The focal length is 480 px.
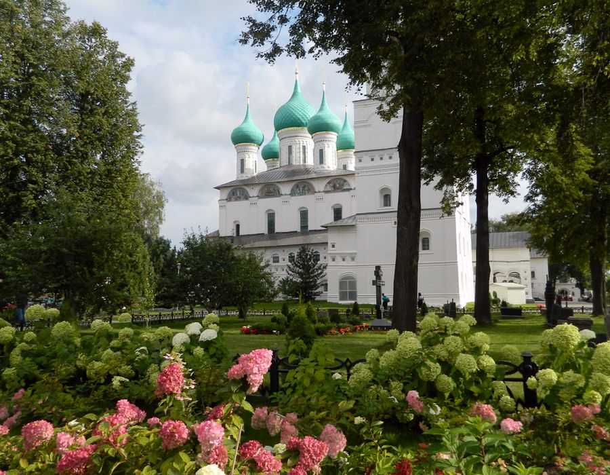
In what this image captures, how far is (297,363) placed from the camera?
5957mm

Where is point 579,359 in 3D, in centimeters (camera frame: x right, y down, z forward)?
(257, 114, 451)

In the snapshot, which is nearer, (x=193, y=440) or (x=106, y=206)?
(x=193, y=440)

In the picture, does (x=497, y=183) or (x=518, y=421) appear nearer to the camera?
(x=518, y=421)

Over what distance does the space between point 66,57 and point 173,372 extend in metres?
21.9

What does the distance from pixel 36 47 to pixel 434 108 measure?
1787cm

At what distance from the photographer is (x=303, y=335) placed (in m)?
11.8

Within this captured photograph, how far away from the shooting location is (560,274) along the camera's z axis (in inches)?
2436

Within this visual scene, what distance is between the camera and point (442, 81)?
1030 cm

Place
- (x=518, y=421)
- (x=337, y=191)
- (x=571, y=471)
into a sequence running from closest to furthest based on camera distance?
(x=571, y=471) < (x=518, y=421) < (x=337, y=191)

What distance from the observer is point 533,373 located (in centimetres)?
488

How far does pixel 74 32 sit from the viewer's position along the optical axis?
22.0 m

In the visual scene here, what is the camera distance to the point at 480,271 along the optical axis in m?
18.6

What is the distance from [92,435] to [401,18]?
33.1 ft

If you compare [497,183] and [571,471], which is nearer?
[571,471]

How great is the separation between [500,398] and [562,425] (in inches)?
36.9

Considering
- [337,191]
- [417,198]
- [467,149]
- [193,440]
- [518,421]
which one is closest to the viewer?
[193,440]

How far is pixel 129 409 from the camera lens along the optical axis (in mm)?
2947

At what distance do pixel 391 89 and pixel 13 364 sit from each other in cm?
898

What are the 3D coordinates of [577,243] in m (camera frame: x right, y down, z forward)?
(12.90, 0.27, 22.75)

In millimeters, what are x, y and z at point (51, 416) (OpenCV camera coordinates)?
(-2657, 1870, 5035)

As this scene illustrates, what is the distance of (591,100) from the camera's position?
38.2 ft

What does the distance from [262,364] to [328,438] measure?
69 centimetres
